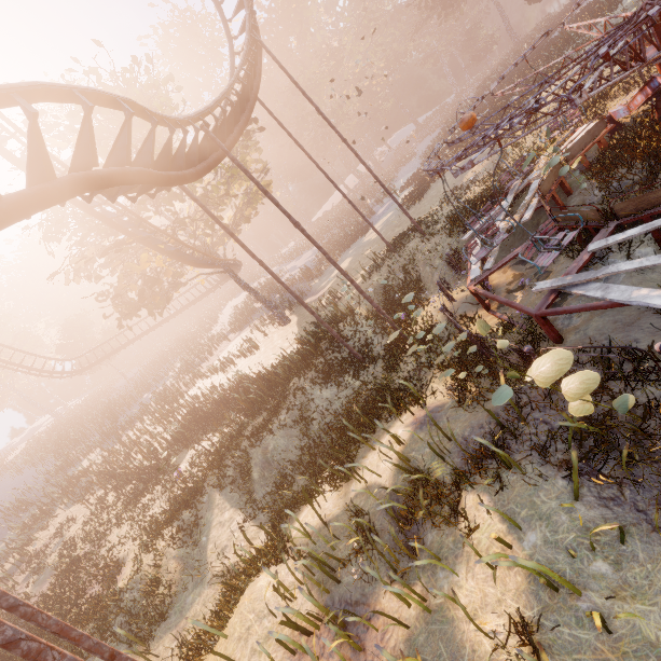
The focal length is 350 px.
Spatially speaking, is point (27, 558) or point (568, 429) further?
point (27, 558)

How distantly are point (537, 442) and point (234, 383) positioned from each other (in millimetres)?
17949

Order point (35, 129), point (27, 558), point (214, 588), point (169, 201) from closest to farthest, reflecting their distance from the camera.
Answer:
point (35, 129) → point (214, 588) → point (169, 201) → point (27, 558)

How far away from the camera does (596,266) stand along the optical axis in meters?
7.95

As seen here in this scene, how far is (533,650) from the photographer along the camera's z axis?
4.20m

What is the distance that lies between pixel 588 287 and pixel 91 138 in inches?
373

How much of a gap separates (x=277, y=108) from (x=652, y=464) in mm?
70681

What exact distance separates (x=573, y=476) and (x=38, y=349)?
251ft

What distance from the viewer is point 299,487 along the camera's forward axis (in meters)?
11.5

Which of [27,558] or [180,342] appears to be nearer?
[27,558]

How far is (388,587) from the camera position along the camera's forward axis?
5449mm

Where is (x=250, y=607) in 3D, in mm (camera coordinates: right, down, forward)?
(-1799, 6249, 7801)

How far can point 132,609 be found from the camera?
1119 cm

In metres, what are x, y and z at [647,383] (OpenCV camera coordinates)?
(4.85, 0.81, 5.29)

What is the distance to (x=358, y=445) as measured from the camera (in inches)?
404

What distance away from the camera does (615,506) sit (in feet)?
16.1

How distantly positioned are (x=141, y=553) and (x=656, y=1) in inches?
831

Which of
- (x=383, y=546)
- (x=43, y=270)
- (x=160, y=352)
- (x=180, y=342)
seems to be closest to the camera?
(x=383, y=546)

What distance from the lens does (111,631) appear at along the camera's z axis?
10.7 m

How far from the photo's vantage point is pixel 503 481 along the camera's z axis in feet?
18.7

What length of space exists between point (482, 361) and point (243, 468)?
9.29 meters

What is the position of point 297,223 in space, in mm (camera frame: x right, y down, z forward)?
(-1091, -3479, 11241)

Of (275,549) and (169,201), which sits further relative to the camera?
(169,201)
